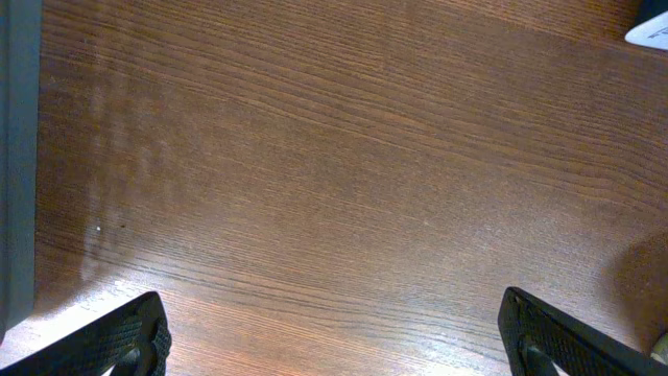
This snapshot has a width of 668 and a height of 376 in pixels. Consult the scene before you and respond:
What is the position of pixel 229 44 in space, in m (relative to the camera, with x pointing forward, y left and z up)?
(0.254, 0.080, 0.109)

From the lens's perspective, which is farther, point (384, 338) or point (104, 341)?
point (384, 338)

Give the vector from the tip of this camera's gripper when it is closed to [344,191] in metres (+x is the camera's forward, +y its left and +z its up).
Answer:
(0.179, -0.009, 0.032)

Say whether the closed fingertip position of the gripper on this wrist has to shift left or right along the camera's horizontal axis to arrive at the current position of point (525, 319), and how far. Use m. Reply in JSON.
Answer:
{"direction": "right", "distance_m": 0.048}

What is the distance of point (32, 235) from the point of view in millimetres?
294

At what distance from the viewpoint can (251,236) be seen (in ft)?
0.941

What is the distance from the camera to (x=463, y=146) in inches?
10.32

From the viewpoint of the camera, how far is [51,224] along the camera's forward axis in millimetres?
293

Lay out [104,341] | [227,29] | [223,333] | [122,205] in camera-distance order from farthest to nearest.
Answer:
[223,333] > [122,205] > [227,29] > [104,341]

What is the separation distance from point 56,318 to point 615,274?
19.60 inches

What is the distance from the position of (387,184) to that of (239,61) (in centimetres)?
14.8

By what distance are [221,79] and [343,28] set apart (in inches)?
3.94

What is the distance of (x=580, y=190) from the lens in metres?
0.265

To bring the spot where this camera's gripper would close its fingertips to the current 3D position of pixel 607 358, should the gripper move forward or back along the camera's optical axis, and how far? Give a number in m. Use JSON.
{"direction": "back", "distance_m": 0.034}

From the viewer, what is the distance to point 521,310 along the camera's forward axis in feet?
0.280

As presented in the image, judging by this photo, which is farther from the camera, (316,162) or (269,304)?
(269,304)

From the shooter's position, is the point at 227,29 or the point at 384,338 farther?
the point at 384,338

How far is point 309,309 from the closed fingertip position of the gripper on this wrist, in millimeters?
218

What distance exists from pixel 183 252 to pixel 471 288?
0.819ft

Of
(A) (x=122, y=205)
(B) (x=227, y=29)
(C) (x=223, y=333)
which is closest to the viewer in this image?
(B) (x=227, y=29)

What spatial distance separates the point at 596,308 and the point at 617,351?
28.7cm

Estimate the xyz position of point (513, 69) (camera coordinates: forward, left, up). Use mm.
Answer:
(248, -131, 88)

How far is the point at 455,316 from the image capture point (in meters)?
0.294

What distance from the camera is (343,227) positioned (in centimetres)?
28.1

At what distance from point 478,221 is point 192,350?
28.2 cm

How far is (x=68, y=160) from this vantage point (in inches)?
11.02

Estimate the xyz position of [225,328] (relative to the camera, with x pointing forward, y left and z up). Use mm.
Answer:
(308, 100, -127)
